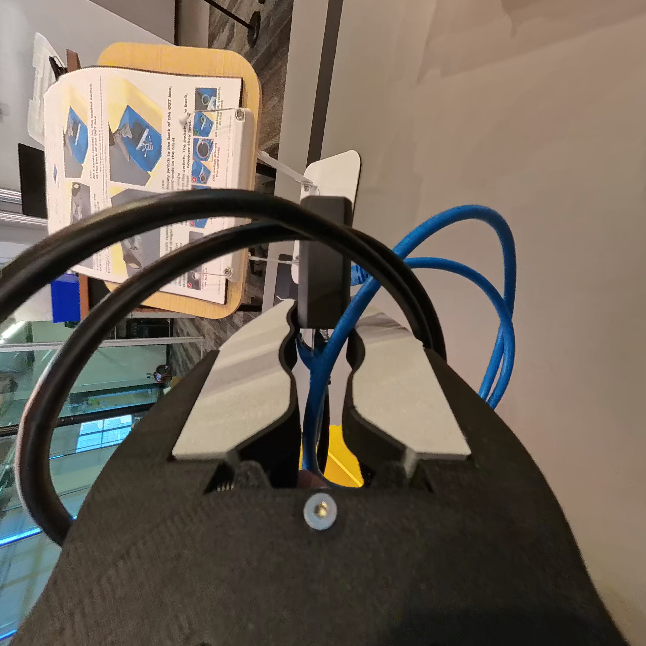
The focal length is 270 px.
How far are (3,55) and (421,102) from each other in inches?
191.57

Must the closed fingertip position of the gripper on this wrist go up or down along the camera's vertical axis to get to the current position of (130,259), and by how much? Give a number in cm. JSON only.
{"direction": "up", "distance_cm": 8.6}

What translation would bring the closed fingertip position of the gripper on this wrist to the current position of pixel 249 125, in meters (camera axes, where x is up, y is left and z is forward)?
(0.235, 0.092, 0.195)

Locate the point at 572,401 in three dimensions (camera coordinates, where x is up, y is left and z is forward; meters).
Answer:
(-0.064, -0.203, 0.221)

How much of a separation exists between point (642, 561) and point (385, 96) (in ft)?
1.747

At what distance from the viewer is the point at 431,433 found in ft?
0.217

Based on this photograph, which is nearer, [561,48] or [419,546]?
[419,546]

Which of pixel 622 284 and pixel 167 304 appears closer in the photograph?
pixel 622 284

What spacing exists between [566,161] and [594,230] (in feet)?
0.206

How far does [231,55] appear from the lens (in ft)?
1.094

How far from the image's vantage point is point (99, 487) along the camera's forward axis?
5.6 centimetres

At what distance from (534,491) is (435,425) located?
0.070 ft

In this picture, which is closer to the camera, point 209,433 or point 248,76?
point 209,433

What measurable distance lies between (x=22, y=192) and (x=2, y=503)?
5804 mm

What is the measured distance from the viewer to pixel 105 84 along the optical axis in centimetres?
36.1

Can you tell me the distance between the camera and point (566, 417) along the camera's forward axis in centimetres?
22.4

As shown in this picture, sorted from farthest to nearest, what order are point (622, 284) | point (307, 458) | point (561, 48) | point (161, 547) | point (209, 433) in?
1. point (561, 48)
2. point (622, 284)
3. point (307, 458)
4. point (209, 433)
5. point (161, 547)

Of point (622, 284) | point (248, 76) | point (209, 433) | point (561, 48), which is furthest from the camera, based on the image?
point (248, 76)

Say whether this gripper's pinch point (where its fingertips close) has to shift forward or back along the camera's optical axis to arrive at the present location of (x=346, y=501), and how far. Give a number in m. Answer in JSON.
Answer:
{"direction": "back", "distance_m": 0.093}

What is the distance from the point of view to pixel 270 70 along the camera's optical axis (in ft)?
7.226

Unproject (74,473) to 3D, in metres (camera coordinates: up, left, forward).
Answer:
(-2.675, 4.408, 4.815)

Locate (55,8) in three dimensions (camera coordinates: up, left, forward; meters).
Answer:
(3.348, 2.850, 2.882)

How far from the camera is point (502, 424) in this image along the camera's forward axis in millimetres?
68

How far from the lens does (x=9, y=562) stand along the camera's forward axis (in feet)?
12.981

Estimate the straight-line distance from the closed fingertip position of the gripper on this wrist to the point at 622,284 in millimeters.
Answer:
225

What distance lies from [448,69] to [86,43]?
4.895 metres

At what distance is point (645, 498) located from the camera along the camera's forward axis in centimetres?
19.0
